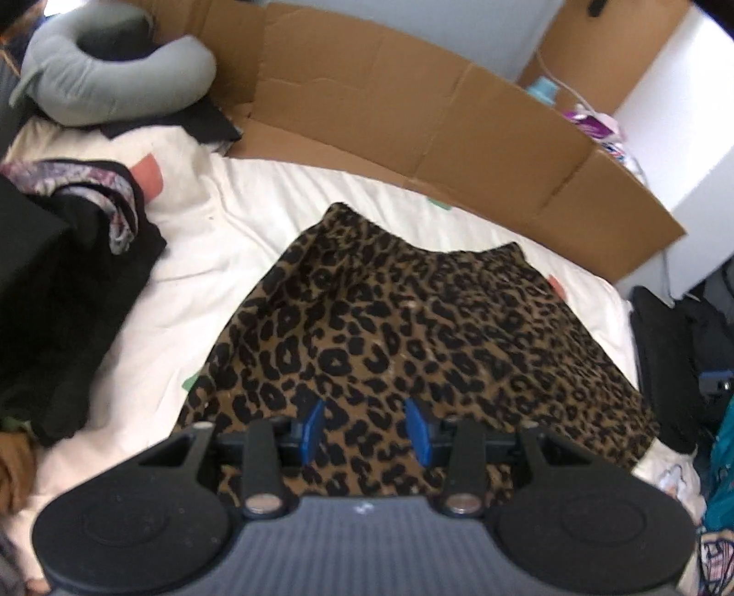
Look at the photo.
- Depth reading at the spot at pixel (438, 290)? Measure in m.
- roughly 0.338m
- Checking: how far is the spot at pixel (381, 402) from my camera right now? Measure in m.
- roughly 0.287m
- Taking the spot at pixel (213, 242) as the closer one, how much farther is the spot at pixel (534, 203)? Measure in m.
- roughly 0.137m
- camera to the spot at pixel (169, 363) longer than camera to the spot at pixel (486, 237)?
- no
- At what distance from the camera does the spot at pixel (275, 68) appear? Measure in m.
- roughly 0.390m
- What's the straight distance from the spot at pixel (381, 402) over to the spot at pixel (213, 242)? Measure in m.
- roughly 0.225m
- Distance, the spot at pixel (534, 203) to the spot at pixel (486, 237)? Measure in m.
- roughly 0.111m
